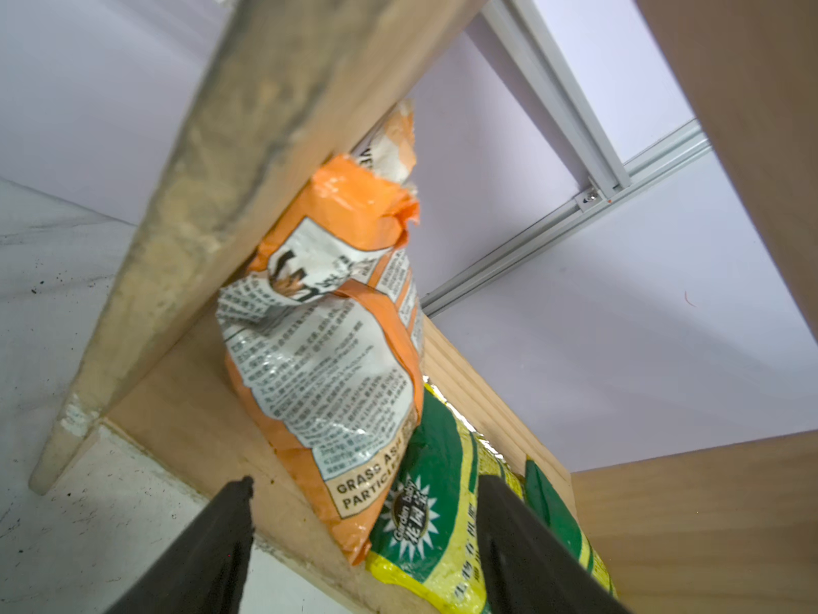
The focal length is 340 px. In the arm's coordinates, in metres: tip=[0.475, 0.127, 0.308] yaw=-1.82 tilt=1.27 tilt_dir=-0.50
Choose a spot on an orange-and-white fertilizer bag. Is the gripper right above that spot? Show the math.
Orange-and-white fertilizer bag: at (327, 360)
Going straight down, the gripper lands at: (129, 573)
Offset right in the image ≈ -0.004 m
Offset up in the image ≈ 0.048 m
Image right, in the arm's axes = (cos(yaw), sin(yaw)) = (cos(-1.82), sin(-1.82)) = (-0.247, -0.969)
Image up, in the arm's axes = (-sin(yaw), cos(yaw)) = (0.969, -0.247)
Move = offset right · image right + offset up · image up = -0.004 · (-0.247, -0.969) + 0.048 · (0.969, -0.247) = (0.048, -0.008) m
Goal = tip + move = (0.475, 0.127) + (0.048, -0.008) = (0.523, 0.119) m
Length of the move = √(0.048² + (-0.008)²) = 0.049 m
Lined up (within 0.02 m)? 0.049 ≥ 0.02, so no
